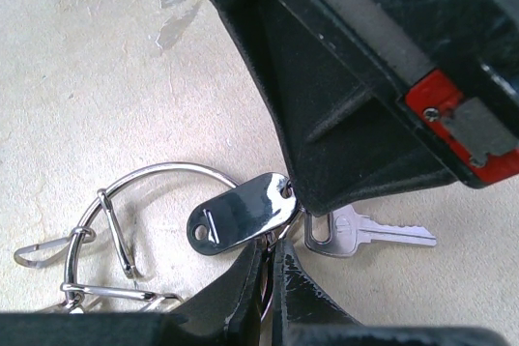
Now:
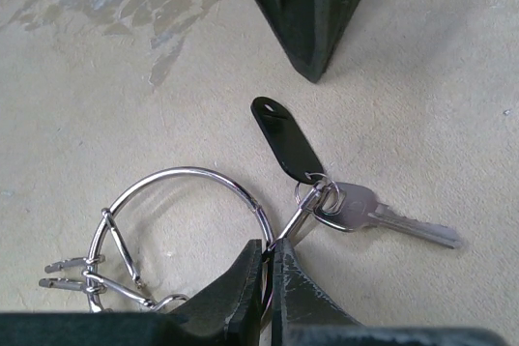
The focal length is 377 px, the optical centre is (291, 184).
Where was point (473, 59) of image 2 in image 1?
hidden
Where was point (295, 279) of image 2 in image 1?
on the gripper
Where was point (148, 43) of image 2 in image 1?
[157, 0]
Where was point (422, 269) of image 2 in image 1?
[430, 269]
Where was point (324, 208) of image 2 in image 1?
moved
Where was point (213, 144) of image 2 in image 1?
[226, 120]
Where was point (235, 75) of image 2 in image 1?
hidden
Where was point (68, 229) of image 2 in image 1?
[50, 188]
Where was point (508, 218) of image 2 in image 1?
[510, 231]
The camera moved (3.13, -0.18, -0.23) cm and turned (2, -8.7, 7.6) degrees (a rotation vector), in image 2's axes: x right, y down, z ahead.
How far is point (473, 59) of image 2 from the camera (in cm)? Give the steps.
Match in image 1: hidden, so can't triangulate
Estimated depth: about 15.8 cm
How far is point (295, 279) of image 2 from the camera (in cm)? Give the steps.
Match in image 1: it moves with the camera, so can't triangulate
Estimated depth: about 10.3 cm
